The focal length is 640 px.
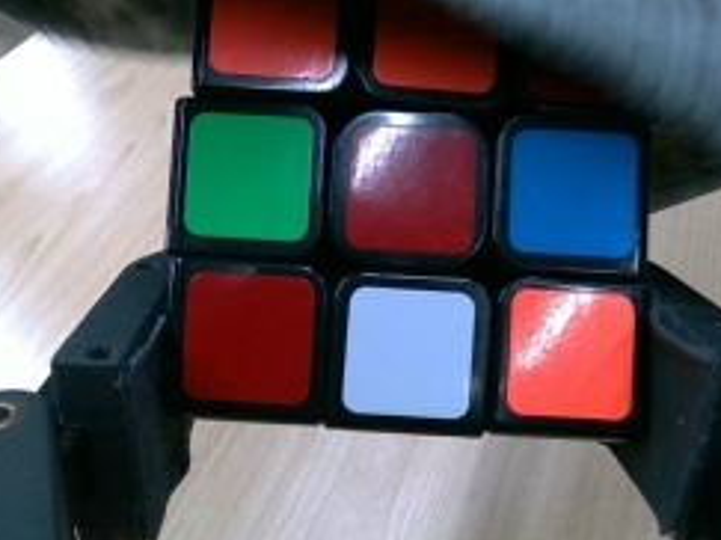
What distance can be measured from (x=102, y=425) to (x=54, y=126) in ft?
1.333

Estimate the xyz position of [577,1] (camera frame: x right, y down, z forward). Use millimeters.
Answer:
(29, -36, 89)

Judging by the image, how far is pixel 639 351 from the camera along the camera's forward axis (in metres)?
0.086

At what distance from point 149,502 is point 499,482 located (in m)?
0.132

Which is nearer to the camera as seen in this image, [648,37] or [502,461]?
[648,37]

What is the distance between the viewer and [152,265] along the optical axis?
97 millimetres

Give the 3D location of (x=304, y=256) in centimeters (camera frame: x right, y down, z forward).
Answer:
(-0.8, -0.2, 8.5)

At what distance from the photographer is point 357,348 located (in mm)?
83

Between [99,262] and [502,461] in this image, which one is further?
[99,262]

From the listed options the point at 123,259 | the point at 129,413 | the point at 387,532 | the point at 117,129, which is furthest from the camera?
the point at 117,129

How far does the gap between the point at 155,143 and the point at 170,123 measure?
2.2 centimetres

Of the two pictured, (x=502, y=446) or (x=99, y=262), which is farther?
(x=99, y=262)

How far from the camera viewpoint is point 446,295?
0.276 feet

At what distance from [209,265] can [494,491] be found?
0.134 meters

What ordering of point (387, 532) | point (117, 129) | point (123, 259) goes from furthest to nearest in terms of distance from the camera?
point (117, 129) > point (123, 259) > point (387, 532)

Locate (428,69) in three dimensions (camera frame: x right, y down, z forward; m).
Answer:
(0.009, -0.026, 0.086)

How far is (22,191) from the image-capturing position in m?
0.365

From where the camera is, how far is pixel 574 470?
18.6 centimetres

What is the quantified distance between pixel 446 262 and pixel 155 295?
40 millimetres

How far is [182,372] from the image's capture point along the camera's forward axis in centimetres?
8.4

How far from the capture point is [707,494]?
3.02 inches

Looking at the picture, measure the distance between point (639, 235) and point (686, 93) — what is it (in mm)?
20

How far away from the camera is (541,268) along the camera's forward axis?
0.283ft
